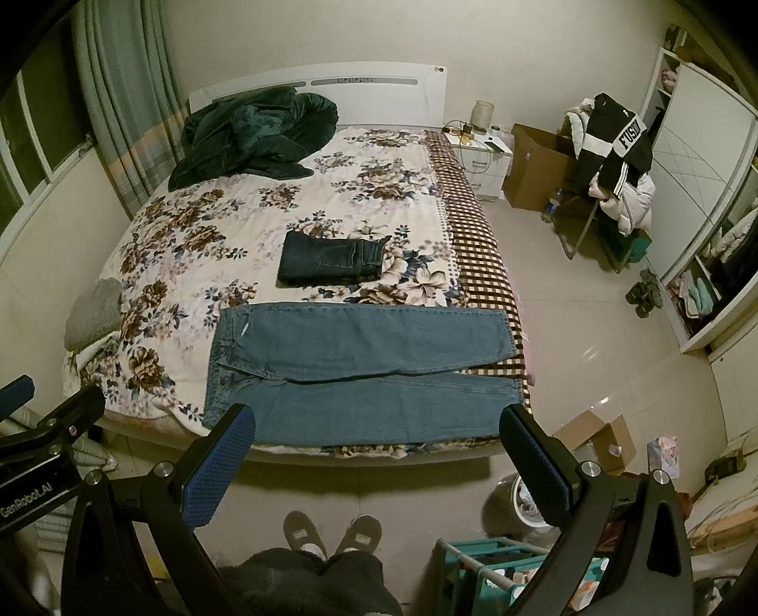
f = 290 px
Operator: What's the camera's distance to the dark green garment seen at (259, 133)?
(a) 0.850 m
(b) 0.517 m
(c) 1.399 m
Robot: (c) 1.399 m
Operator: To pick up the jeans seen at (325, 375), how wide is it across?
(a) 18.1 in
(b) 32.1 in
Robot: (a) 18.1 in
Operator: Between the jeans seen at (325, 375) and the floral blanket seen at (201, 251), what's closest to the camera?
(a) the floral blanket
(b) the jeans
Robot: (b) the jeans
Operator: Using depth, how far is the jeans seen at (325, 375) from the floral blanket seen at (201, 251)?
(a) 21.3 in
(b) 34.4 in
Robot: (b) 34.4 in
